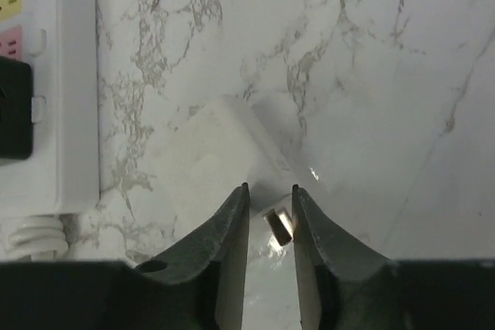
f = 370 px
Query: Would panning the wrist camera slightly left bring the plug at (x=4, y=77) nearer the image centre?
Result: yes
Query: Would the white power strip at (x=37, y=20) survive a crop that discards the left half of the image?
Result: no
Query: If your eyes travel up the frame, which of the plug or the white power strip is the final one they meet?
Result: the white power strip
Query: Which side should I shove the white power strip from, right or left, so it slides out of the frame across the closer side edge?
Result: right
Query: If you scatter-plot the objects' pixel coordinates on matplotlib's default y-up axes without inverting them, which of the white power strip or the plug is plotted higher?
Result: the plug
